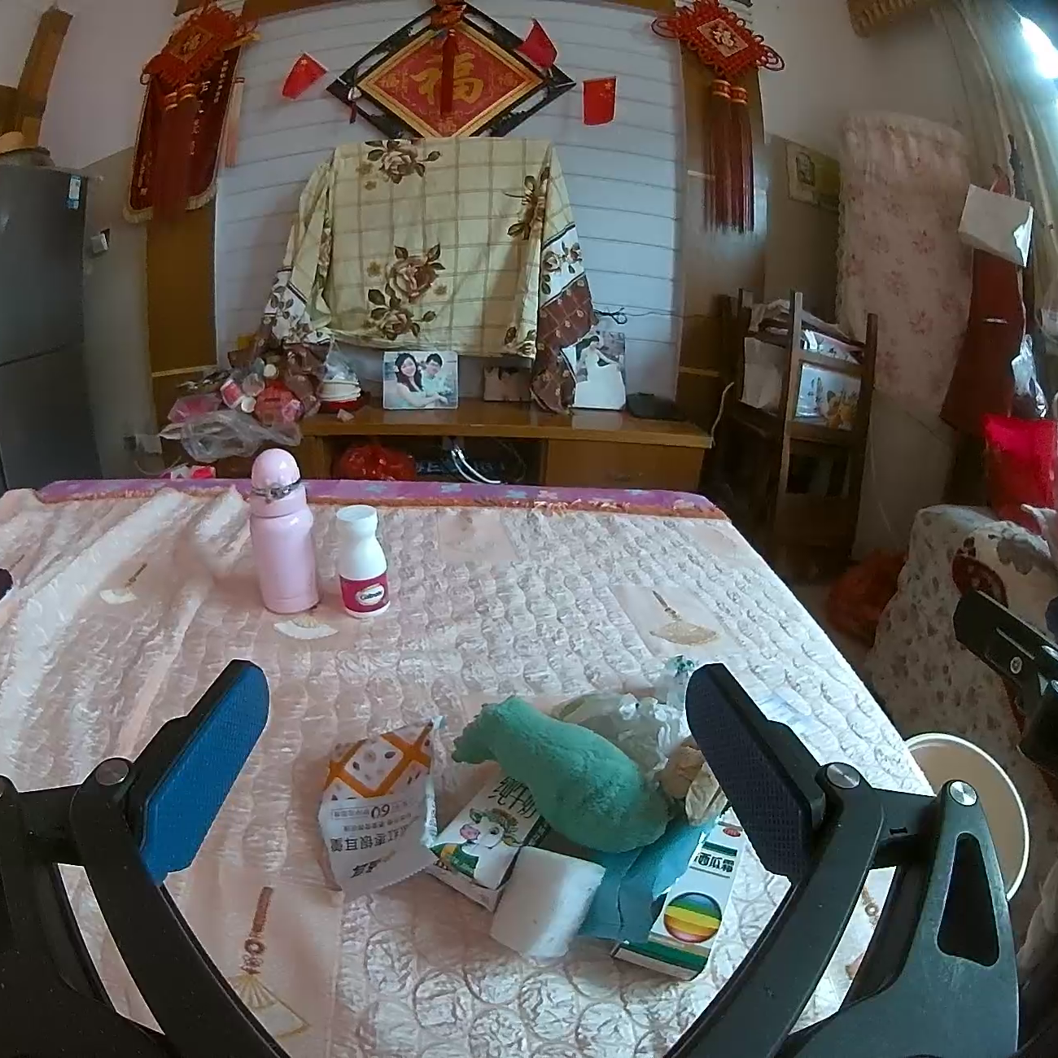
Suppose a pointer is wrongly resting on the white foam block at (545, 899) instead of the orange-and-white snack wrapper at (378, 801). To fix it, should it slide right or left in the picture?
Left.

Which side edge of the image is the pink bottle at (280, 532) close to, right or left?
Left.

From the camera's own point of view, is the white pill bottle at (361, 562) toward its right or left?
Left.

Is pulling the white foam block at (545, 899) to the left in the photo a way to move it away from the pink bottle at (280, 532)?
No.

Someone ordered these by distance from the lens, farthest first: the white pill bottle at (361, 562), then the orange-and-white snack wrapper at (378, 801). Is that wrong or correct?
Correct.

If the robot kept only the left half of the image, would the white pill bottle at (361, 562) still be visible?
Yes.

